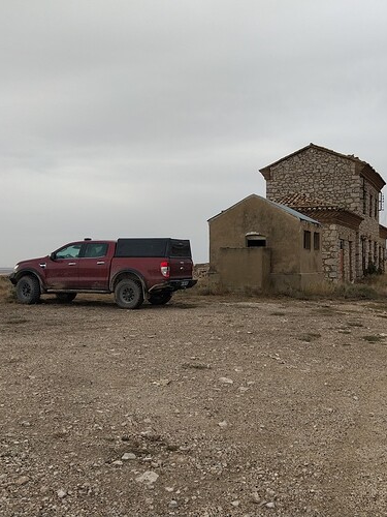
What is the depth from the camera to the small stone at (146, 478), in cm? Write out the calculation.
Opposite edges: (137, 477), (158, 477)
Physical span across the view ≈ 16.6 cm
Span in pixels = 158 - 137 = 21 px
Focal length ≈ 510 px
Depth = focal length × physical span / span in pixels = 510 × 16.6 / 21 = 403.1 cm
